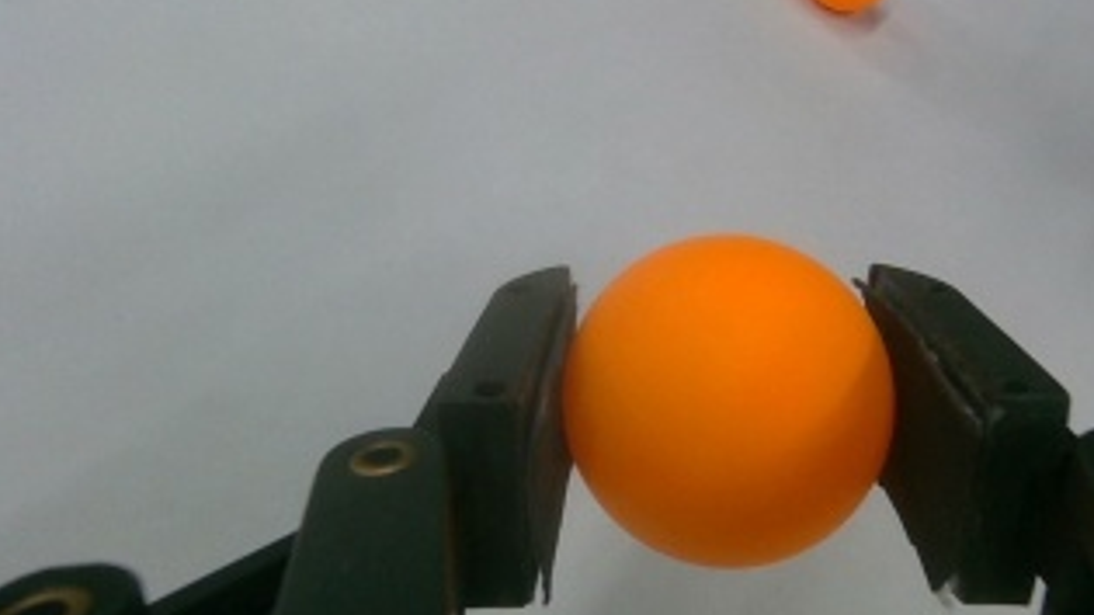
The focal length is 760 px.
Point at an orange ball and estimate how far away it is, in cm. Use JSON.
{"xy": [731, 408], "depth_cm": 6.7}
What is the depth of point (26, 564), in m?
0.146
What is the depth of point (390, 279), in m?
0.202
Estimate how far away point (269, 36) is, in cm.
23.9
